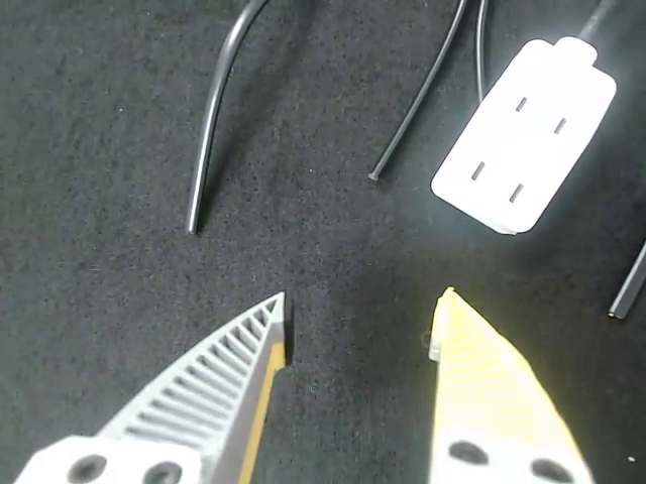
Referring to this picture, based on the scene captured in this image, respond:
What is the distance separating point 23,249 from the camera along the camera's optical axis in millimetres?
175

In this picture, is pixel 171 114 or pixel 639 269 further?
pixel 171 114

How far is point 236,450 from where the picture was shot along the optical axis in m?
0.084

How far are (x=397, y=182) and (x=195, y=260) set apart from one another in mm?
75

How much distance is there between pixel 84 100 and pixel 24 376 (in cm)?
10.6

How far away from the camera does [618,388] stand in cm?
13.8

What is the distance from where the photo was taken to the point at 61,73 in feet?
0.592

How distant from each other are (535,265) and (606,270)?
0.020 meters

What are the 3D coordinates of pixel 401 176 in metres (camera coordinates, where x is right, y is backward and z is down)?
(0.030, -0.154, -0.020)

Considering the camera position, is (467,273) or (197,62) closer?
(467,273)

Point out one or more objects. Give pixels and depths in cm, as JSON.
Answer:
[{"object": "white outlet socket", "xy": [524, 135], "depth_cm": 12.7}]

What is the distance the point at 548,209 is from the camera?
14.6 centimetres

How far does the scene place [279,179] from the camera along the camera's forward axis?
161mm

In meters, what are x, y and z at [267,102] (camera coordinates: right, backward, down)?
(-0.016, -0.164, -0.048)

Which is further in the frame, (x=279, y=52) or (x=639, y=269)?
(x=279, y=52)

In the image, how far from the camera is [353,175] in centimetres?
15.7

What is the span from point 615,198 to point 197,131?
141 millimetres

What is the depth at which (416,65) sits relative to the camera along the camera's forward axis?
0.157m
